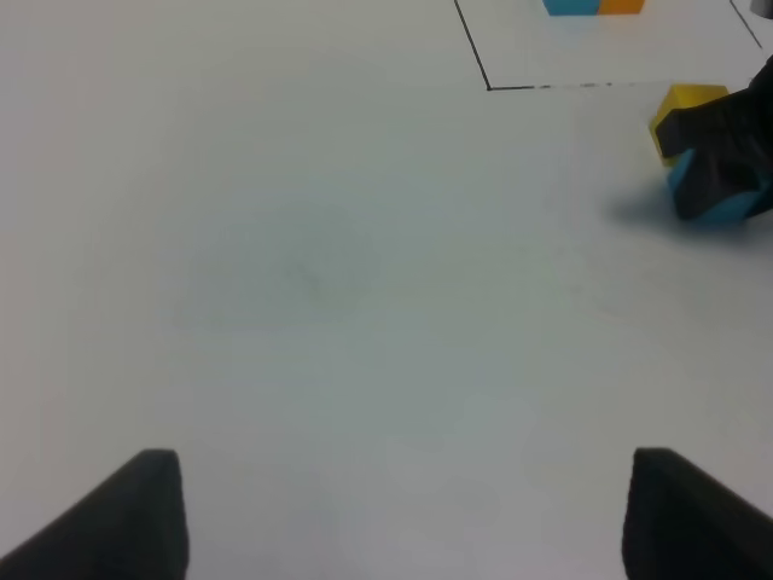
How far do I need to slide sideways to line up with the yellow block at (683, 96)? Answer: About 19.2 centimeters to the right.
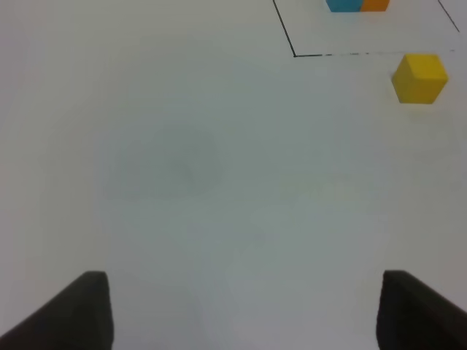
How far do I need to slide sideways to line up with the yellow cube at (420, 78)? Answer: About 19.5 centimeters to the right.
